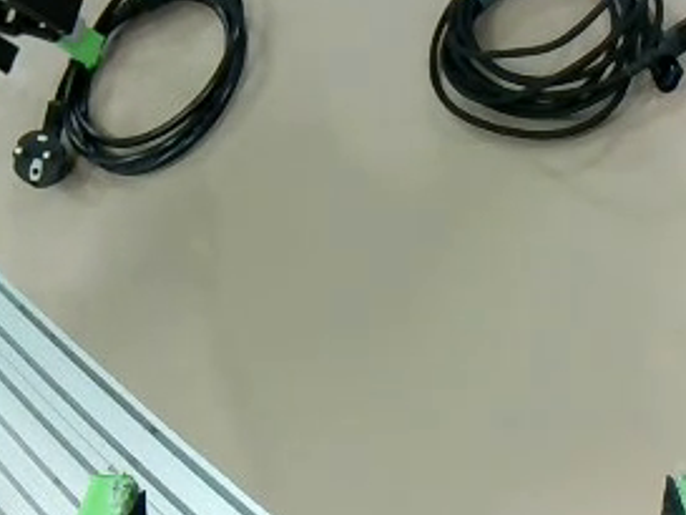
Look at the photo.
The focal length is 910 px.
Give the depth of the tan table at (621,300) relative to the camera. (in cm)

Depth: 42.4 centimetres.

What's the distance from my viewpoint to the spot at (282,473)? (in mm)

469 millimetres or so.

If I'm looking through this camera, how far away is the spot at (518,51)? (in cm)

48.7 centimetres from the camera.

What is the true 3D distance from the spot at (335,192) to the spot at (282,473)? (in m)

That's roughly 0.160 metres.

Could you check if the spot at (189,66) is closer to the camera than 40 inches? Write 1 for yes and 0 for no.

1

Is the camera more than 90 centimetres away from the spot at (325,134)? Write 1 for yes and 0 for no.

0

